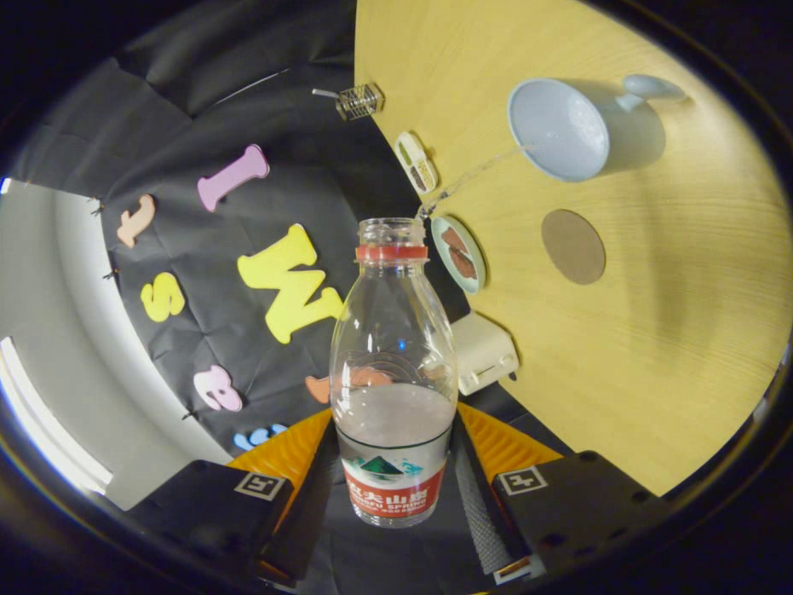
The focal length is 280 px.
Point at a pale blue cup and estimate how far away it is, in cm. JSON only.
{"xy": [570, 130], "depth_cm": 9.6}
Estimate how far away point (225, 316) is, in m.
0.898
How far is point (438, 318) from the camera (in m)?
0.111
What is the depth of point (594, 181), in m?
0.183
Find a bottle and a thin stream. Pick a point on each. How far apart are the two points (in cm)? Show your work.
Bottle: pixel (393, 373), depth ≈ 10.1 cm
Thin stream: pixel (472, 176), depth ≈ 39.8 cm
Gap across the image ≈ 29.1 cm
Depth gap = 39.8 - 10.1 = 29.7 cm
Distance = sqrt(gap across the image^2 + depth gap^2) = sqrt(29.1^2 + 29.7^2) = 41.6 cm
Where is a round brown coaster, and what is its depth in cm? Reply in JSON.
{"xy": [573, 246], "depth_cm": 26.4}
